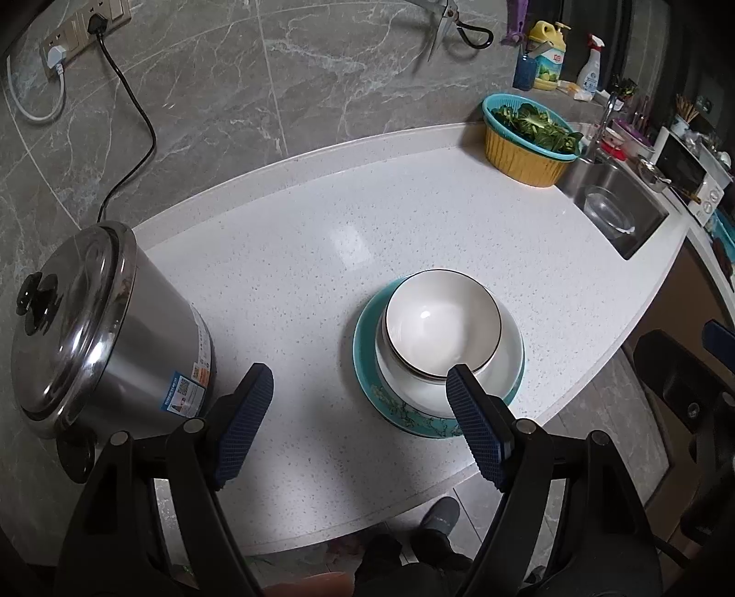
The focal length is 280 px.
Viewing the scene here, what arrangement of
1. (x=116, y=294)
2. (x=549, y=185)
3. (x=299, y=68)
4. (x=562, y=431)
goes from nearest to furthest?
(x=116, y=294), (x=299, y=68), (x=549, y=185), (x=562, y=431)

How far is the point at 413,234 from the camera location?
0.49 m

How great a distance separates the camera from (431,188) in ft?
1.85

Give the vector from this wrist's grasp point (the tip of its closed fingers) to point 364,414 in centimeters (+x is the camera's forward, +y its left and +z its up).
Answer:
(20.3, -1.4, -11.8)

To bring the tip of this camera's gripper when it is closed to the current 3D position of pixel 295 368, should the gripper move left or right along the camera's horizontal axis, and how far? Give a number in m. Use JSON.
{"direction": "left", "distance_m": 0.081}

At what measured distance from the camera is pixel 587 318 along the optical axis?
364 mm

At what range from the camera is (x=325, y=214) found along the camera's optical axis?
1.755ft

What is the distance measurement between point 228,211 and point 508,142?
2.290 feet

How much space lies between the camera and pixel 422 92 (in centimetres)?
54.5

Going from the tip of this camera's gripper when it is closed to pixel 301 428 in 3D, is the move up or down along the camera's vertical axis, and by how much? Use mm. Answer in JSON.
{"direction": "down", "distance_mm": 135}

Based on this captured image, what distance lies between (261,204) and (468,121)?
629mm

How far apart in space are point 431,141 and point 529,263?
0.43m

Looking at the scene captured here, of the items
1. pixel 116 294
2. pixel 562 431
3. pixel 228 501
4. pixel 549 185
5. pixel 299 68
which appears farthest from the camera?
pixel 562 431

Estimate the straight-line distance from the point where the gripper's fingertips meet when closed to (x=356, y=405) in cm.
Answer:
23.5

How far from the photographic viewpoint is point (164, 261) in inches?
20.06

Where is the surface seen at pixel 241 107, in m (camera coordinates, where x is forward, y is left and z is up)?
(0.445, 0.231, 0.387)

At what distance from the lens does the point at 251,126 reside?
49.1 cm

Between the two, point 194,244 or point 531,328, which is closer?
point 531,328

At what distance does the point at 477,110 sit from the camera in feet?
2.06

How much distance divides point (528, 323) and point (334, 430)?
0.33 metres

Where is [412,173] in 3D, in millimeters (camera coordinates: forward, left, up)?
(602, -138, 287)

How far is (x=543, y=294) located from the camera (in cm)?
40.1

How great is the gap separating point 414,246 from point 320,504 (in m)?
0.42

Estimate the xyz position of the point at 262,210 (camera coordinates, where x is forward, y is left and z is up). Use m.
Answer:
(0.561, 0.197, 0.185)

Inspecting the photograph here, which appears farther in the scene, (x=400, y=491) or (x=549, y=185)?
(x=549, y=185)

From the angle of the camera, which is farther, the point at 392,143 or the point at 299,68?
the point at 392,143

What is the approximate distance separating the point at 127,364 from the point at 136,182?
49.9cm
